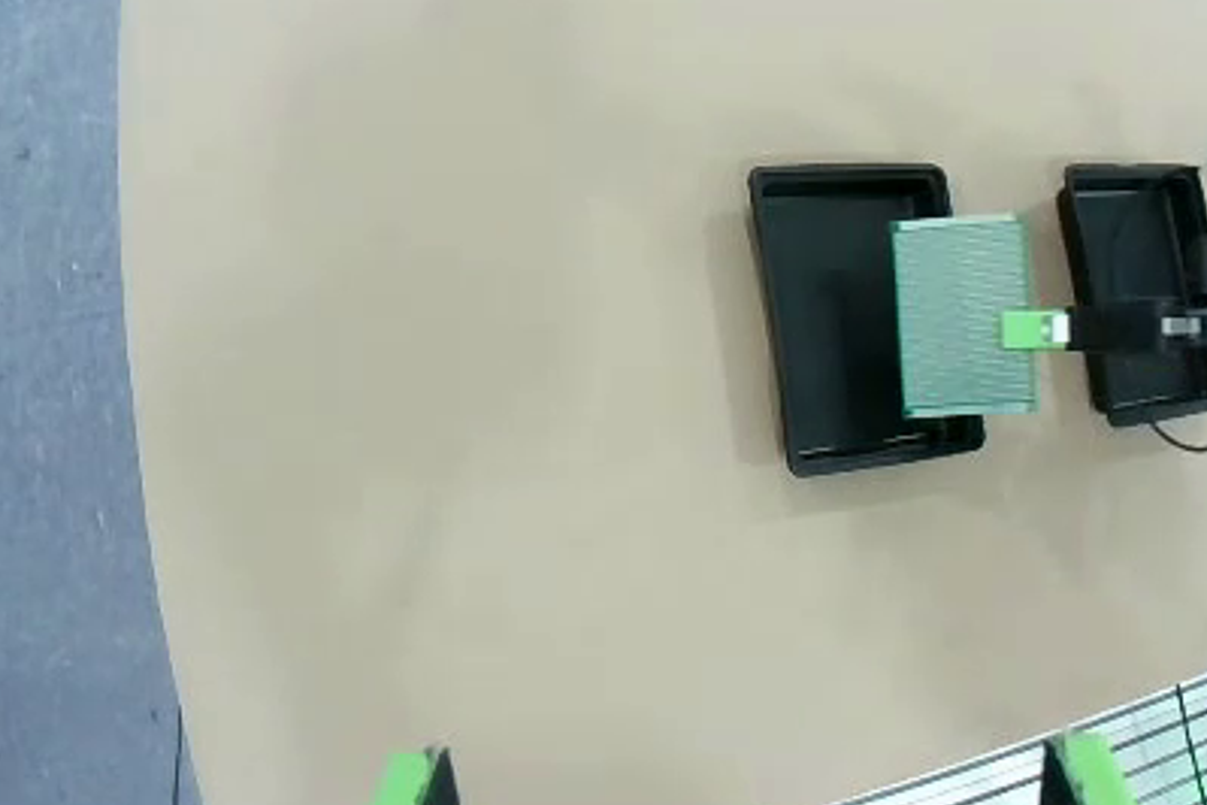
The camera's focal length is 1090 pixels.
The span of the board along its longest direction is 12cm.
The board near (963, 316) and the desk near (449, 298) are 30cm apart.
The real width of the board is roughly 7cm.
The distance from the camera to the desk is 60cm.
